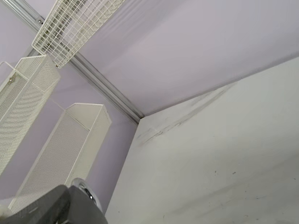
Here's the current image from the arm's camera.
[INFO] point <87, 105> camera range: 59.4 cm.
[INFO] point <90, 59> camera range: 74.2 cm.
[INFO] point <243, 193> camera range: 43.7 cm.
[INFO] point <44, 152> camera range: 57.2 cm.
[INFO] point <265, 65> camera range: 60.9 cm.
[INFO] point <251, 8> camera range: 53.6 cm.
